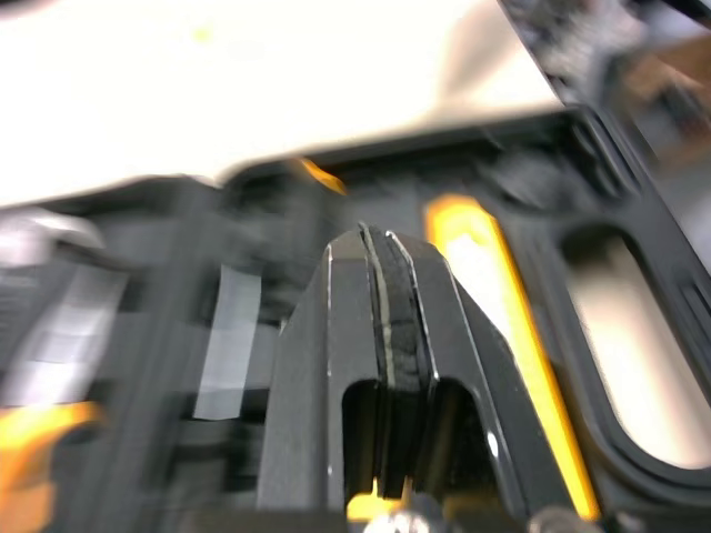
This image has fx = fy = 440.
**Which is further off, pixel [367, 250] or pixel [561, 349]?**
Pixel [561, 349].

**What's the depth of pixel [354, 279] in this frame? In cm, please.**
6.9 cm.

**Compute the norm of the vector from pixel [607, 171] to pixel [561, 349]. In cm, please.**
7.8 cm.

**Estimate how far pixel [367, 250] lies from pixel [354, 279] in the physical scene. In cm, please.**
0.9 cm.

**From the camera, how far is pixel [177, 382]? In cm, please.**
16.0 cm.

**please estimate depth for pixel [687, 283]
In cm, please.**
14.2 cm.

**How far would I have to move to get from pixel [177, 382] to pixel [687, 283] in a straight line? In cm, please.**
18.1 cm.

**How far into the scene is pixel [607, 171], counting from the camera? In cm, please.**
16.9 cm.

